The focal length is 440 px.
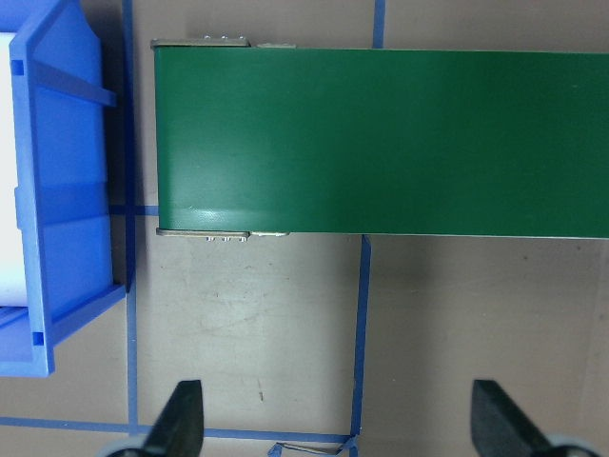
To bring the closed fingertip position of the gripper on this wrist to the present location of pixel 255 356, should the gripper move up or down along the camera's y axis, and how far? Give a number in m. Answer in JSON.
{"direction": "down", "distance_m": 0.075}

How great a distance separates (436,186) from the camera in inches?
14.50

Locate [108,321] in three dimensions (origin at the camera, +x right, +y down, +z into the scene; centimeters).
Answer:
(-20.8, 9.5, 46.1)

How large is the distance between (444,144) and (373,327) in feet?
0.657

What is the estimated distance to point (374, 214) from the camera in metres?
0.371

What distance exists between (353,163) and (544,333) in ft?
0.906

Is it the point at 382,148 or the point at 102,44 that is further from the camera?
the point at 102,44

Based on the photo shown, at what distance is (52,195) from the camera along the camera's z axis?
1.111 ft

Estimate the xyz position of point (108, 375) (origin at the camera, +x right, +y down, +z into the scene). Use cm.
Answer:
(-21.2, 15.4, 46.9)

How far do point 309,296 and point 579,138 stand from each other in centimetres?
27.9

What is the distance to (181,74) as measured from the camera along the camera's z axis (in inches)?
14.15

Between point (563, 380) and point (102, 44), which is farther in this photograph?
point (563, 380)

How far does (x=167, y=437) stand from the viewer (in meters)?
0.111

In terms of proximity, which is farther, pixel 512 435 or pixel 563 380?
pixel 563 380

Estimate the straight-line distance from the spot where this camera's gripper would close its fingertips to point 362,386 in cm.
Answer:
32.6

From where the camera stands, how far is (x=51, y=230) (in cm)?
33.7

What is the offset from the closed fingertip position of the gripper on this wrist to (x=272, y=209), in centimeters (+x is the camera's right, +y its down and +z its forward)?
(-4.1, -7.5, 21.2)

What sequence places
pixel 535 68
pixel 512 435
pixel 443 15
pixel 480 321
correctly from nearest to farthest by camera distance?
1. pixel 512 435
2. pixel 535 68
3. pixel 443 15
4. pixel 480 321

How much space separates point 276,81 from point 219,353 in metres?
0.280

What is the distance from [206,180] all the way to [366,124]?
0.462 feet

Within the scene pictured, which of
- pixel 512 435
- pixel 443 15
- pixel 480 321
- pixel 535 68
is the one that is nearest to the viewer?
pixel 512 435

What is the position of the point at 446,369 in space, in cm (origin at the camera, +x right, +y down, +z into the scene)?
(14.6, 14.6, 46.1)

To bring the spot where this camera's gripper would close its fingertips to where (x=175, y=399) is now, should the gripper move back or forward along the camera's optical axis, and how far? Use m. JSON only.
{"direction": "back", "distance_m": 0.030}

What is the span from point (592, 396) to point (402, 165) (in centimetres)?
33.2

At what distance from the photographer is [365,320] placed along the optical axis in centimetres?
45.5

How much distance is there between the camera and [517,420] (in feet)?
0.386

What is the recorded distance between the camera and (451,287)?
449mm
